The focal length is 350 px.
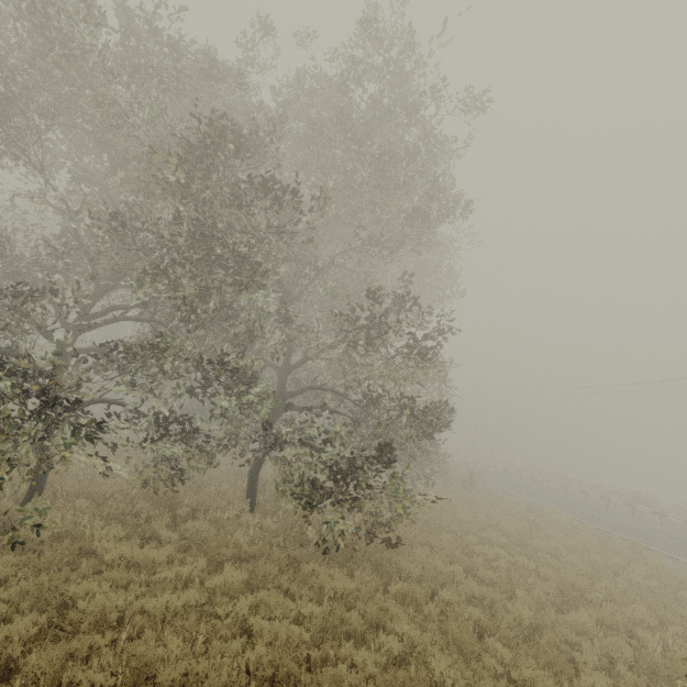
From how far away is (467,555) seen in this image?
476 inches

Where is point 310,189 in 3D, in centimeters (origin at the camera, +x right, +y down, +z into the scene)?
(-117, -552, 1255)

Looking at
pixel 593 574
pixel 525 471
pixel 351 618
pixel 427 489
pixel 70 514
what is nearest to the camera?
pixel 351 618

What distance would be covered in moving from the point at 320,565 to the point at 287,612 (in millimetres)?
2095

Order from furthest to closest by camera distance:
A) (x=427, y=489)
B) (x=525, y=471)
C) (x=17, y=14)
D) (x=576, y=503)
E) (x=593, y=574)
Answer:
(x=525, y=471) → (x=576, y=503) → (x=427, y=489) → (x=593, y=574) → (x=17, y=14)

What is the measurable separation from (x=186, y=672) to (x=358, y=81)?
12.7 m

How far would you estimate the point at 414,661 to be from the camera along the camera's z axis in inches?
230

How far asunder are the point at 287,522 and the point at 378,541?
2958 mm

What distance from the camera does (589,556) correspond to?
1280 cm

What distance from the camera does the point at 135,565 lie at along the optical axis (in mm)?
7313

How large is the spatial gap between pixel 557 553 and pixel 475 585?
6.26 m

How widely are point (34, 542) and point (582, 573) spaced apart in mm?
14607

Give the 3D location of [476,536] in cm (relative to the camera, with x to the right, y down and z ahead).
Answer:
(508, 736, 1343)

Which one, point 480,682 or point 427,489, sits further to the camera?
point 427,489

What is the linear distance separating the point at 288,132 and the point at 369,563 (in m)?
13.7

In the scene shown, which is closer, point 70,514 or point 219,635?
point 219,635

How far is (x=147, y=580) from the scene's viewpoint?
7148mm

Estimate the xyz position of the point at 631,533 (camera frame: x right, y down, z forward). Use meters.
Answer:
(15.26, 10.04, 18.59)

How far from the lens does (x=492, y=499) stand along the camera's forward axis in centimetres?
2292

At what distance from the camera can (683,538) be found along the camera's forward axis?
19.5 m

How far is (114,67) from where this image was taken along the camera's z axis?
9009 millimetres

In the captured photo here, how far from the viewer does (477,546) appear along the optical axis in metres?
11.5

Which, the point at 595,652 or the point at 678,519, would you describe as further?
the point at 678,519
